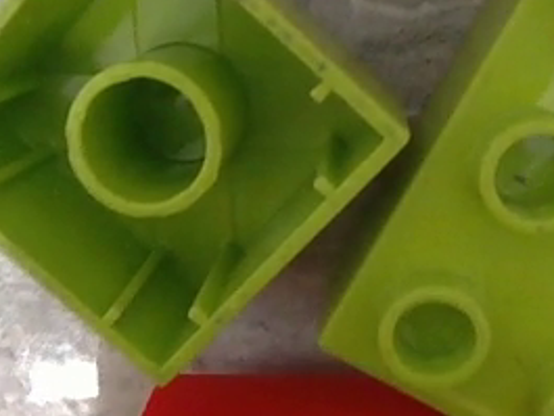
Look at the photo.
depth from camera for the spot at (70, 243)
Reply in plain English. Depth: 3.0 inches.
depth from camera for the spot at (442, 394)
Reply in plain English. Depth: 3.0 inches.
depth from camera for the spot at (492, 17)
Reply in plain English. Depth: 2.9 inches.
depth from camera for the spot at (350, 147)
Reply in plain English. Depth: 2.9 inches.
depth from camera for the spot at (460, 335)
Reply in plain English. Depth: 2.9 inches.
